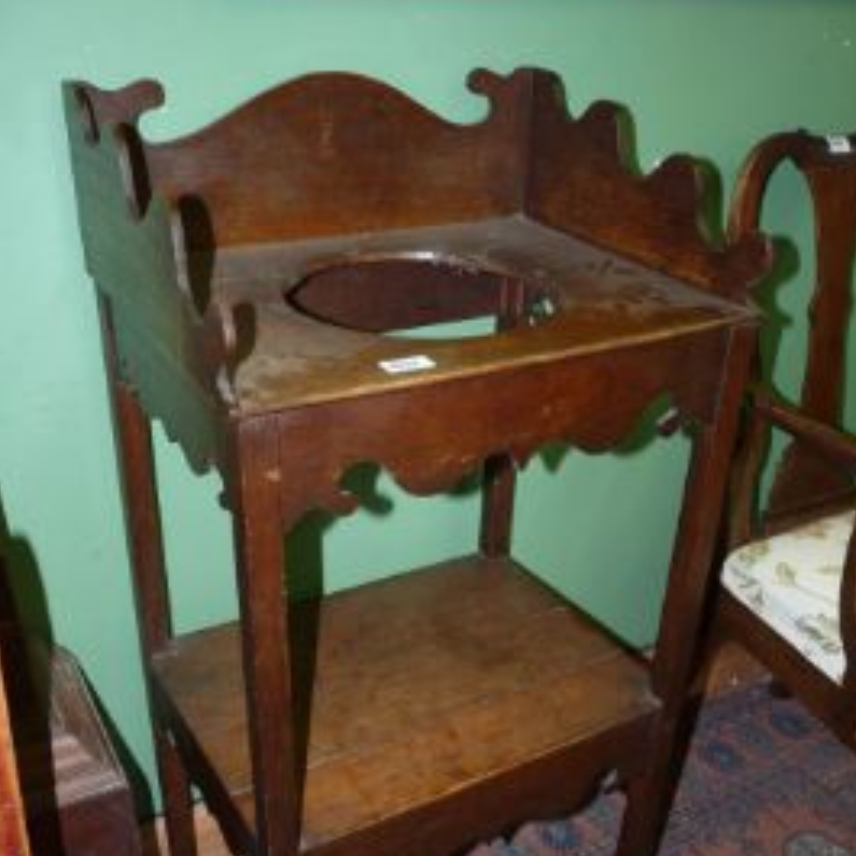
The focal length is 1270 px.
<question>How long is the lower shelf @ (415, 692) in reality? I need it in metres.</question>
<answer>0.49</answer>
